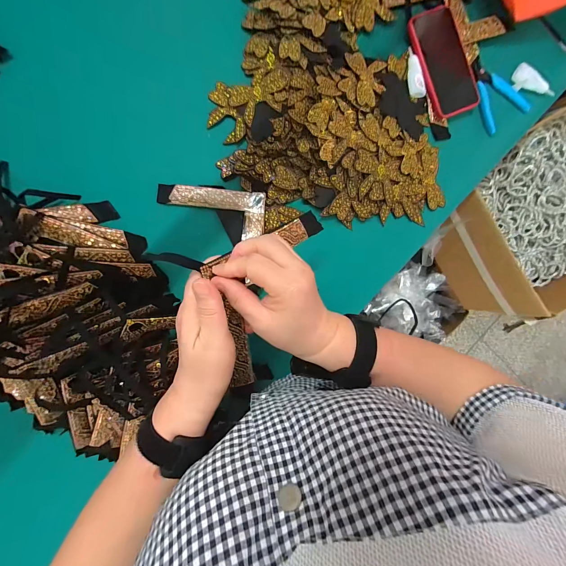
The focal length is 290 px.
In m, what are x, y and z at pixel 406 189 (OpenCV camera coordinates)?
(0.205, -0.155, 0.478)

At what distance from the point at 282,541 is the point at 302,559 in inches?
0.58

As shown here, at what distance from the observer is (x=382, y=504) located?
156 mm

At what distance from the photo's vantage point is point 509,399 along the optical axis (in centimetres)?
23.6

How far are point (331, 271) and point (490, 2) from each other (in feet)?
1.682

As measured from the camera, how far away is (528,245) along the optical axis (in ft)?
2.386

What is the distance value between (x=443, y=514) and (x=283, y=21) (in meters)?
0.579

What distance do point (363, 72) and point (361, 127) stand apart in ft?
0.276

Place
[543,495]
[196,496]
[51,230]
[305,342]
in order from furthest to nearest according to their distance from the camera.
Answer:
1. [51,230]
2. [305,342]
3. [196,496]
4. [543,495]

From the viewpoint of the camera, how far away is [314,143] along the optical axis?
42.6cm

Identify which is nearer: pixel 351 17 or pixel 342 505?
pixel 342 505

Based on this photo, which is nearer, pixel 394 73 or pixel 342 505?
pixel 342 505

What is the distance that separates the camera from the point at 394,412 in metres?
0.200

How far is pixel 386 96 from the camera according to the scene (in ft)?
1.499

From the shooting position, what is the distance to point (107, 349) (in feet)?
1.163

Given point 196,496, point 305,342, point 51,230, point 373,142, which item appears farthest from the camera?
point 373,142

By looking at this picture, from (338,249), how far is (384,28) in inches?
14.34

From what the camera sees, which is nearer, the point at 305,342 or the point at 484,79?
the point at 305,342

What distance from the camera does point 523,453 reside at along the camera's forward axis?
0.639ft

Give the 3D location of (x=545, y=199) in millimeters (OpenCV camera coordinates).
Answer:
(632, -202, 691)

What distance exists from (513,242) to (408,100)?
48.4 centimetres

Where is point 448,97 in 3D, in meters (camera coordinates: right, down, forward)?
(0.354, -0.396, 0.614)

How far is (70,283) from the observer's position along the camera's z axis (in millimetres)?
364
